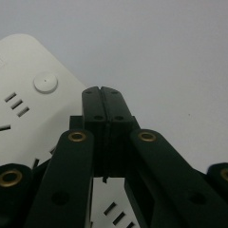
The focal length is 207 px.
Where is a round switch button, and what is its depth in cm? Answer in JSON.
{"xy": [45, 82], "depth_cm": 12.6}
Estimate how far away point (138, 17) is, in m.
0.195
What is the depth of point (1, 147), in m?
0.113
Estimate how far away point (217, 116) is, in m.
0.160
